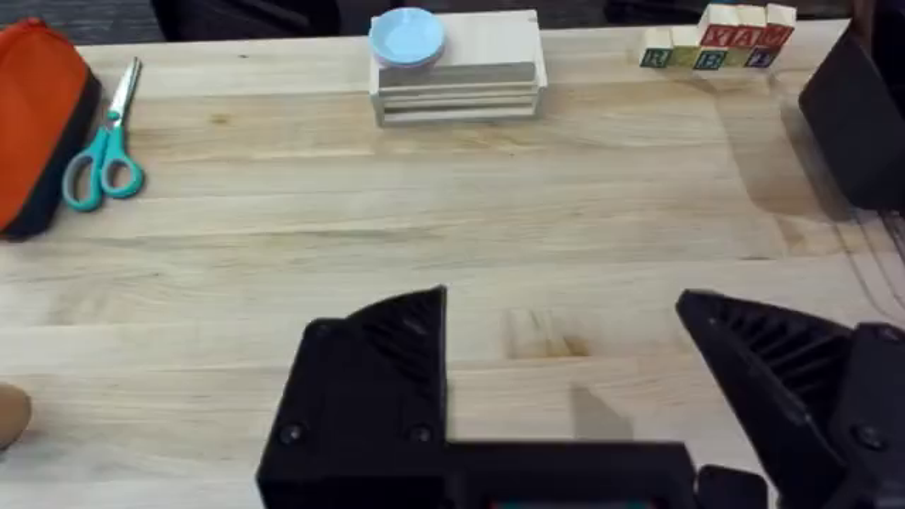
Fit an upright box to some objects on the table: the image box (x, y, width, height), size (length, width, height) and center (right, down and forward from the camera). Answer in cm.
- white wooden crate: [369, 10, 178, 116]; [18.3, 10.7, 5.5]; [0.4, -20.3, 57.6] cm

